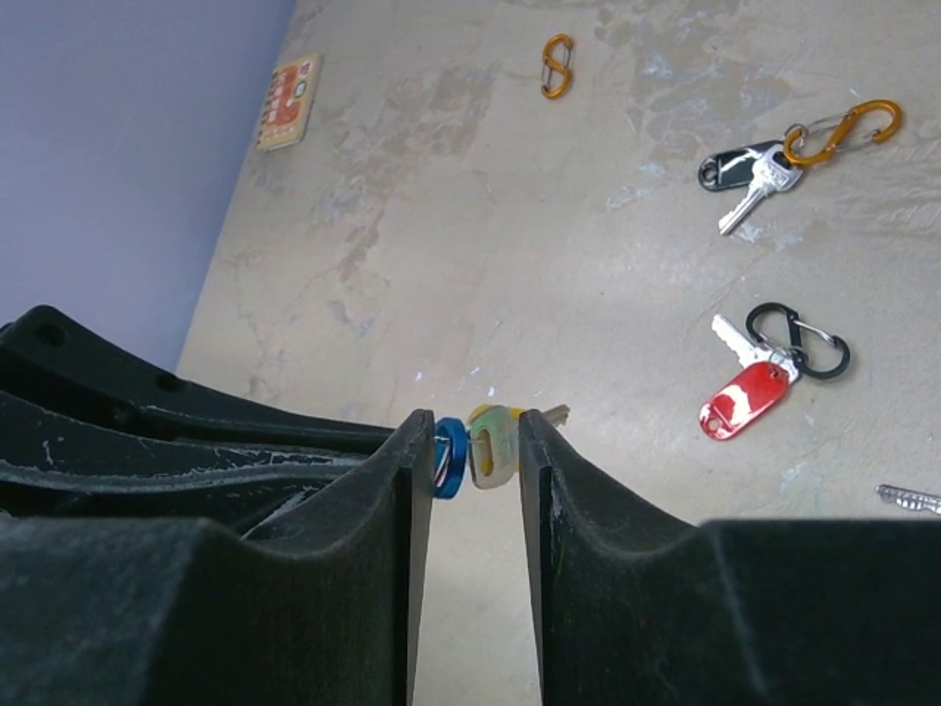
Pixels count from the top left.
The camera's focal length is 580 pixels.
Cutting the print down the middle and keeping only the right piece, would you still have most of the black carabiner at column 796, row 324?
yes

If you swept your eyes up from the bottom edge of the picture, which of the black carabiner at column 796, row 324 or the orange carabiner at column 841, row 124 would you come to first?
the black carabiner

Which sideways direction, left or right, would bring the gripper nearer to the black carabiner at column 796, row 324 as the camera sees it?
right

